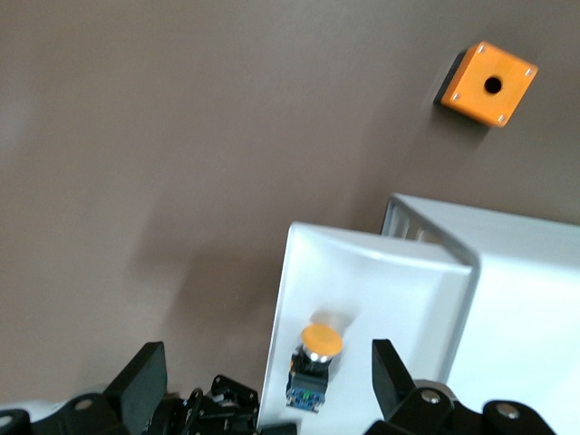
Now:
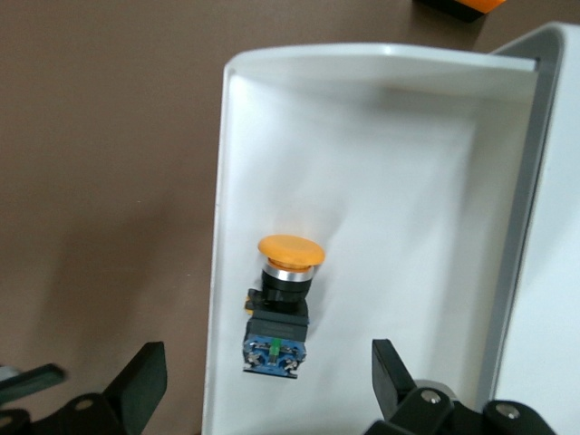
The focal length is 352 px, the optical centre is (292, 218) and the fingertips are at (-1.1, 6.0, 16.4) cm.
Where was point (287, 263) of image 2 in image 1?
[317, 350]
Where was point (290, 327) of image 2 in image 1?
[316, 385]
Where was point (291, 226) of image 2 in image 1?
[321, 321]
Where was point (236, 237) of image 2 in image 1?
[287, 323]
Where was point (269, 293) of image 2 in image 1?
[306, 366]
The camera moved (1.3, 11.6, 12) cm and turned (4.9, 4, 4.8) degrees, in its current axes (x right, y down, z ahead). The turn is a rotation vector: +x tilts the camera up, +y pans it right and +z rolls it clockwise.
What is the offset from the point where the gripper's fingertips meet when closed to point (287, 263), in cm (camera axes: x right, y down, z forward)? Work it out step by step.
Match in image 1: (317, 350)
Lens distortion: small
With the camera's turn undone = (317, 350) rotated by (-4.9, -4, -4.8) degrees = (305, 383)
Disparity in y = 383 − 263 = 120 px
Pixels from centre = 383 − 218 = 165 px
Depth = (focal length × move down − pixels from centre × move ahead) ÷ disparity = (352 × 11.6 − 165 × 12) ÷ 120 = (4083.2 − 1980) ÷ 120 = 2103.2 ÷ 120 = 17.5 cm
Right of the camera = (x − centre x) × depth ÷ focal length = (287 − 292) × 17.5 ÷ 352 = -0.2 cm
Down from the camera = (y − centre y) × depth ÷ focal length = (263 − 218) × 17.5 ÷ 352 = 2.2 cm
From the fingertips = (right, down, depth) − fingertips = (-0.2, 2.2, 17.5) − (-1.1, 6.0, 16.4) = (0.9, -3.8, 1.1) cm
Is that point where the fingertips would close? no
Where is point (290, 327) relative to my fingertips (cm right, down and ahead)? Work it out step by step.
Match in image 1: (316, 385)
Lens distortion: small
With the camera's turn undone = (316, 385) rotated by (-4.9, -4, -4.8) degrees = (308, 421)
Disparity in y = 421 − 327 = 94 px
Pixels from centre = 421 − 218 = 203 px
Depth = (focal length × move down − pixels from centre × move ahead) ÷ disparity = (352 × 11.6 − 203 × 12) ÷ 94 = (4083.2 − 2436) ÷ 94 = 1647.2 ÷ 94 = 17.5 cm
Right of the camera = (x − centre x) × depth ÷ focal length = (290 − 292) × 17.5 ÷ 352 = -0.1 cm
Down from the camera = (y − centre y) × depth ÷ focal length = (327 − 218) × 17.5 ÷ 352 = 5.4 cm
From the fingertips = (right, down, depth) − fingertips = (-0.1, 5.4, 17.5) − (-1.1, 6.0, 16.4) = (1.0, -0.6, 1.1) cm
Is that point where the fingertips would close? maybe
